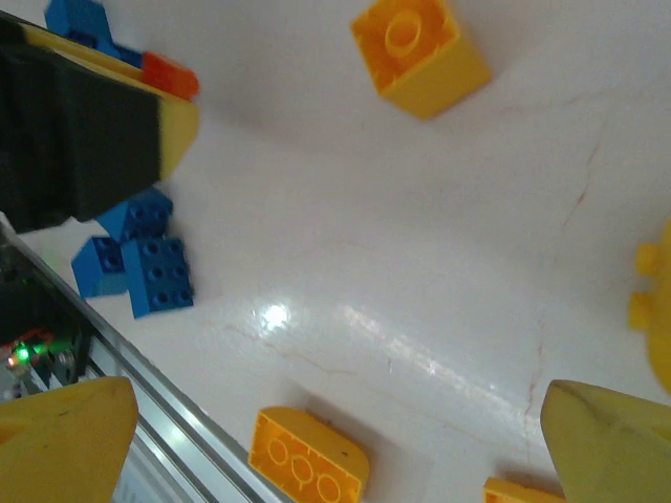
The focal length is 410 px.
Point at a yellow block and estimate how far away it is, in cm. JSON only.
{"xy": [425, 63], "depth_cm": 13.1}
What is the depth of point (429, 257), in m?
0.18
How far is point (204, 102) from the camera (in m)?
0.26
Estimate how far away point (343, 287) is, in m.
0.20
